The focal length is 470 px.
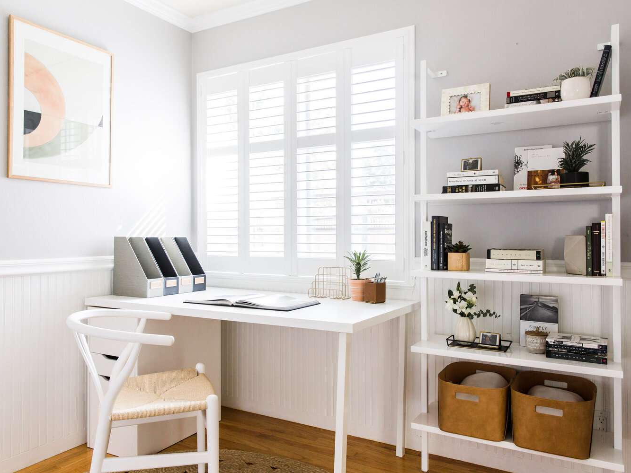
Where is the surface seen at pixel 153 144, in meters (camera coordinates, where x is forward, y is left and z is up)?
(2.85, 0.98, 0.55)

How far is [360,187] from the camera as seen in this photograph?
250cm

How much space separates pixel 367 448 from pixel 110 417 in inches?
52.9

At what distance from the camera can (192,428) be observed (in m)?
2.56

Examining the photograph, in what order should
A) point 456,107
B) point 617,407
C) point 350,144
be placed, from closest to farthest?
point 617,407
point 456,107
point 350,144

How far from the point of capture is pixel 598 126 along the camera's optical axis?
196cm

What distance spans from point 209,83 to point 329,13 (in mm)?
921

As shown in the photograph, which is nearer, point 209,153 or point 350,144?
point 350,144

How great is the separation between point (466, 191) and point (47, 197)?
197 centimetres

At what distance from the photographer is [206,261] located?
10.1ft

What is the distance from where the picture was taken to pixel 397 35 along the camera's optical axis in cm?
239

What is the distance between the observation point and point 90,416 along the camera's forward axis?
7.95 ft

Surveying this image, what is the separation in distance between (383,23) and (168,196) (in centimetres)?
162

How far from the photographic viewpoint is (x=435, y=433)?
205 centimetres

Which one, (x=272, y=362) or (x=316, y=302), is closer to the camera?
(x=316, y=302)

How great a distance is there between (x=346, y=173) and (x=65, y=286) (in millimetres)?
1551

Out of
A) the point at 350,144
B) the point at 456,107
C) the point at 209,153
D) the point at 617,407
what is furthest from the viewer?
the point at 209,153

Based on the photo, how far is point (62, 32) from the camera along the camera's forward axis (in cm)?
238

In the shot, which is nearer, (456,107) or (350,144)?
(456,107)

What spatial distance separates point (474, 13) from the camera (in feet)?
7.30

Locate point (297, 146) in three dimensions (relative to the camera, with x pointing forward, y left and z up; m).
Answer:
(2.72, 0.10, 0.52)

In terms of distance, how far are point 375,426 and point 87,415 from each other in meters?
1.49

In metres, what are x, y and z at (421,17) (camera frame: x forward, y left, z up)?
(2.35, -0.53, 1.10)
